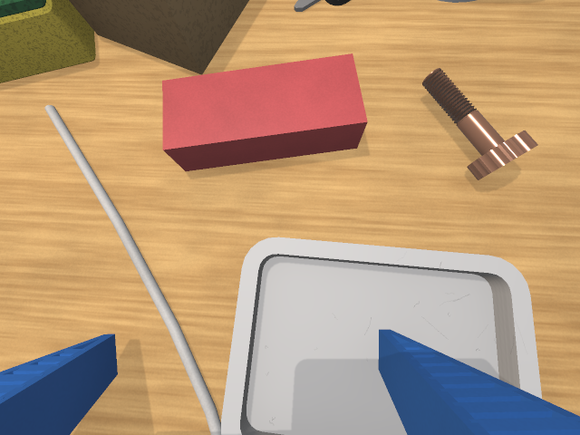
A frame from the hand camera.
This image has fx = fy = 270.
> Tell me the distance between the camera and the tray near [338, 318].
11 cm
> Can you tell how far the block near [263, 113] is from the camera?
12 cm
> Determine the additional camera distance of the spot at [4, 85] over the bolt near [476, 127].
4 cm
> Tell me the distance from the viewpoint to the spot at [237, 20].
16 cm
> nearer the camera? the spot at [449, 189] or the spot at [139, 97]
the spot at [449, 189]
